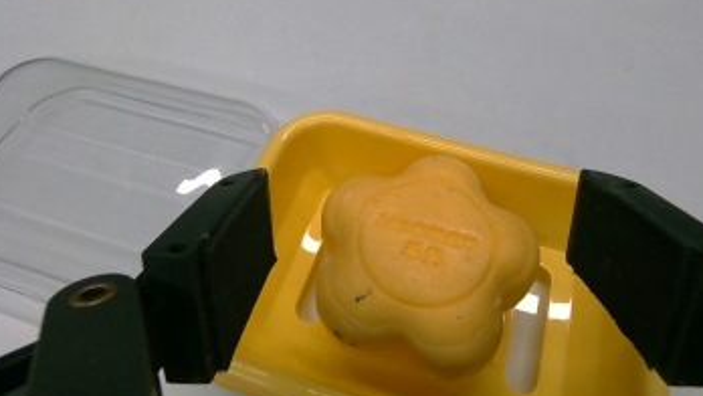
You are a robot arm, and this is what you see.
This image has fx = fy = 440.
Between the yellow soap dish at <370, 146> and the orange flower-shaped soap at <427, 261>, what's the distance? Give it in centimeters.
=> That's roughly 5 centimeters.
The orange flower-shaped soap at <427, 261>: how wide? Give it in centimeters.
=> Somewhere near 6 centimeters.
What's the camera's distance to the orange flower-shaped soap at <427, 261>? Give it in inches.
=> The camera is 5 inches from the orange flower-shaped soap at <427, 261>.
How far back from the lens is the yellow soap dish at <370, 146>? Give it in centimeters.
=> 16 centimeters.
